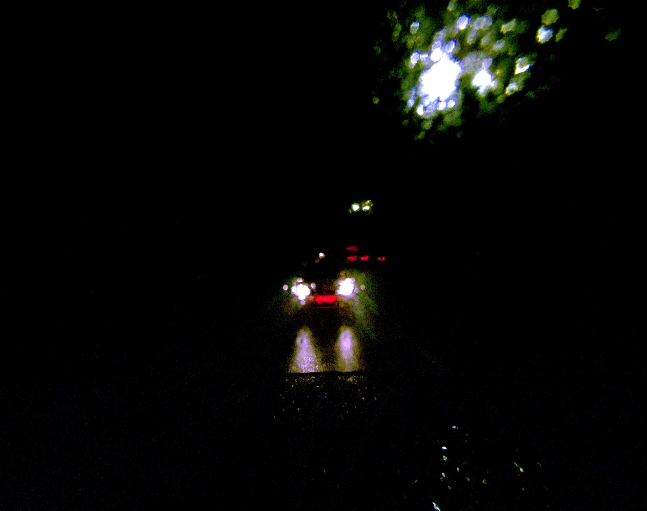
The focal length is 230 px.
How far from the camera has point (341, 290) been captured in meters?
6.19

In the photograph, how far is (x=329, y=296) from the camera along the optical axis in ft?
19.3

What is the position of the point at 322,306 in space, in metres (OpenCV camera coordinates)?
(-0.06, 1.23, 5.84)

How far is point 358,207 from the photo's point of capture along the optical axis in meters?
40.6

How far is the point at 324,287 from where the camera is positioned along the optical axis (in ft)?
19.5

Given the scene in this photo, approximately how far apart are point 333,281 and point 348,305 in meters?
0.78

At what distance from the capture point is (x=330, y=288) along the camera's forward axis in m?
6.04

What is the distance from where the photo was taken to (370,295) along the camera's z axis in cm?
928

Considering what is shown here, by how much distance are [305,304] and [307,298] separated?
241 millimetres

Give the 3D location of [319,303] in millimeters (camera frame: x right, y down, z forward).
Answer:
(-139, 1161, 5868)

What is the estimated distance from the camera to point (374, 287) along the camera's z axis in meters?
11.5

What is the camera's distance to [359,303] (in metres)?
7.92

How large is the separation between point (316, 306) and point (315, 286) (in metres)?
0.69

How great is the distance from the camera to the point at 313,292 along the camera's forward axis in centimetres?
603

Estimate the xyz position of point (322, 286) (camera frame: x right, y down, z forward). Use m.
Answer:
(-0.06, 0.75, 6.00)

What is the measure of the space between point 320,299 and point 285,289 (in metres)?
6.71
